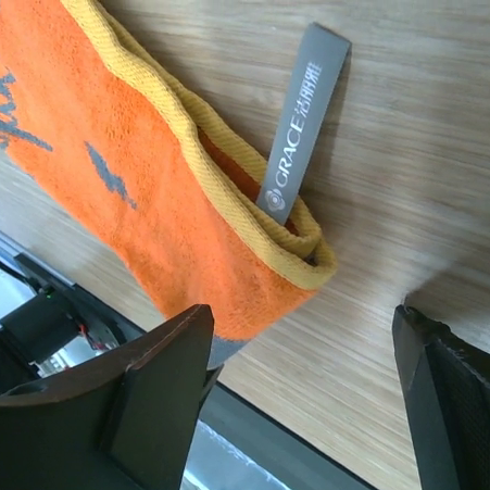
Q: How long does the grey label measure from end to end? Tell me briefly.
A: The true length of the grey label, not its pixel size, is 5.7 cm.
